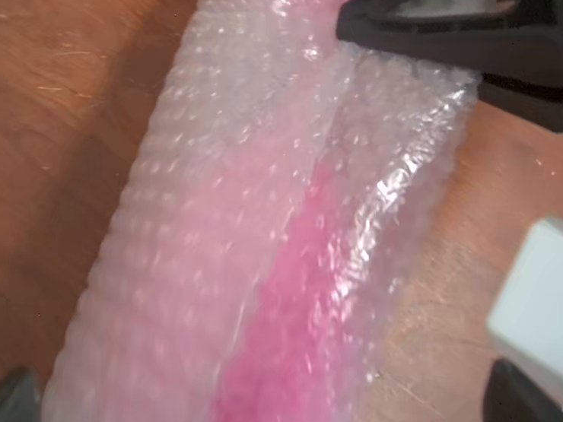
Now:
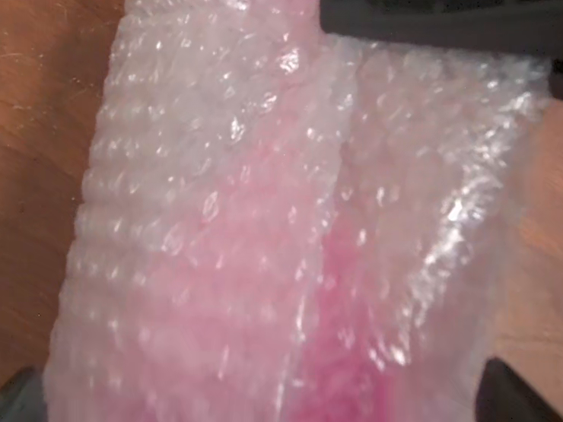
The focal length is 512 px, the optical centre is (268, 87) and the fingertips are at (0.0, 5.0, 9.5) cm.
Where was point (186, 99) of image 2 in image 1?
[235, 67]
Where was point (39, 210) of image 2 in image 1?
[87, 179]
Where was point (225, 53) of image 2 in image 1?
[267, 41]
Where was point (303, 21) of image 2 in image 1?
[324, 29]
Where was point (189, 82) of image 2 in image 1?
[239, 56]
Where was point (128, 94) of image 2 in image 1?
[194, 60]
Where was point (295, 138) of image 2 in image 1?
[306, 100]
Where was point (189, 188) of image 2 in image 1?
[229, 124]
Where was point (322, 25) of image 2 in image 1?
[336, 33]
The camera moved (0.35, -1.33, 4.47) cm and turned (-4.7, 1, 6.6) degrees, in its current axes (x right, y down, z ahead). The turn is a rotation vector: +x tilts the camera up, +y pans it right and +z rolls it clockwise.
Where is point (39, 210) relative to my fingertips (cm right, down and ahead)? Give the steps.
Same point in image 1: (87, 179)
Lens distortion: small
Corrected for the turn = (87, 179) rotated by (4.7, -1, -6.6) degrees = (89, 157)
Parallax in y = 157 - 210 = -53 px
Pixels from centre = 157 - 87 = 70 px
Depth = (focal length * move down - pixels from centre * move ahead) / parallax = (512 * (-1.33) - 70 * 4.47) / (-53) = (-680.96 - 312.9) / (-53) = -993.86 / (-53) = 18.8 cm
Right of the camera ≈ -8.4 cm
Down from the camera ≈ 4.2 cm
Offset = (right, down, depth) - fingertips = (-8.4, 4.2, 18.8) - (0.0, 5.0, 9.5) = (-8.4, -0.8, 9.3) cm
Is that point where the fingertips would close? no
